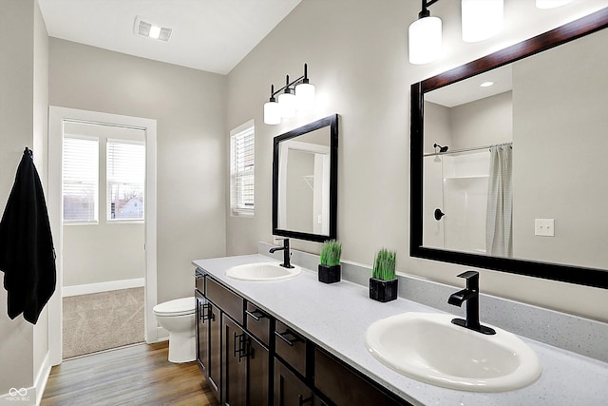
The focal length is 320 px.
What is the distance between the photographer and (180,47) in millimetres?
3014

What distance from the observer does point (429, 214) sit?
1.46 meters

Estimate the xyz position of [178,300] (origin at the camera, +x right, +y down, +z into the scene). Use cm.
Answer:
(-117, 91, 302)

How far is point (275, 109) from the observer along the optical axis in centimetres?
242

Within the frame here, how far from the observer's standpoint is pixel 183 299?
3.11m

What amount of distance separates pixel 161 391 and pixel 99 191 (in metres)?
3.57

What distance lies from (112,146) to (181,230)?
2515 mm

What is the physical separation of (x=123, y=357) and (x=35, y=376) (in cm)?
72

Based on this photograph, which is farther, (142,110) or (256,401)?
(142,110)

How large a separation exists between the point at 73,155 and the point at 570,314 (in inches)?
223

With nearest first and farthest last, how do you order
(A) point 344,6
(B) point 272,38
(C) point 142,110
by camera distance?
(A) point 344,6, (B) point 272,38, (C) point 142,110

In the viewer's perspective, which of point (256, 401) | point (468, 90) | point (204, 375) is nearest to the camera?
point (468, 90)

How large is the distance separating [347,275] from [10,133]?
239 cm

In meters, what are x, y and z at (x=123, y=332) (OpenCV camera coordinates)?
(-1.91, 1.37, 3.43)

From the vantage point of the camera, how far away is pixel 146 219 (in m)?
3.23

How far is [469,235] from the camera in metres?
1.30

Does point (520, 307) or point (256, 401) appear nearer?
point (520, 307)

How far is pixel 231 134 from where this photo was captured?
3.55 m

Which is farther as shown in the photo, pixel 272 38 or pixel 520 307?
pixel 272 38

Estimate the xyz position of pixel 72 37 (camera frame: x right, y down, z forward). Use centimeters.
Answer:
(-202, -145, 283)

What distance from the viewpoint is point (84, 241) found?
472 cm

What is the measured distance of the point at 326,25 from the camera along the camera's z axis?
6.89 ft

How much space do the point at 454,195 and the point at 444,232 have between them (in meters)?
0.17
